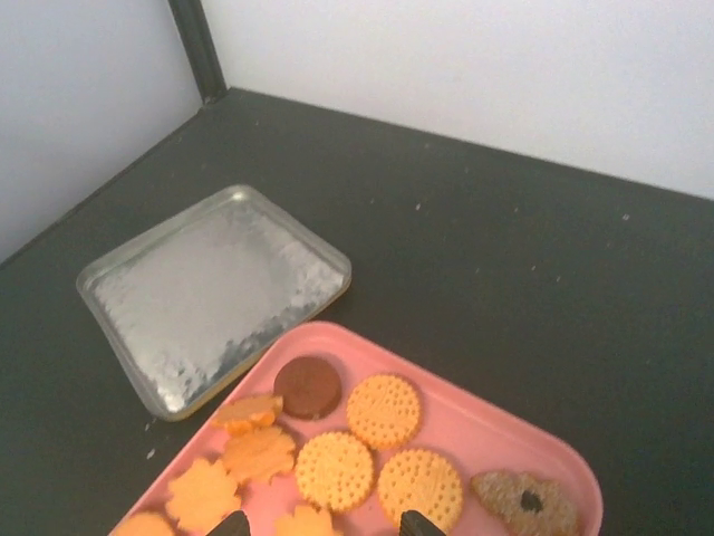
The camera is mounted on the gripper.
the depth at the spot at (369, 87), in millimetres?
Approx. 552 mm.
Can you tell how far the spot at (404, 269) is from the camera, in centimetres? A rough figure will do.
Approx. 40 cm.
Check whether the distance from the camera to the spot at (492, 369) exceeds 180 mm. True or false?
True.
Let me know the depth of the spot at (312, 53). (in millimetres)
Approx. 561 mm.
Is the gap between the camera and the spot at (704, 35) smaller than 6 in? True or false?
False.
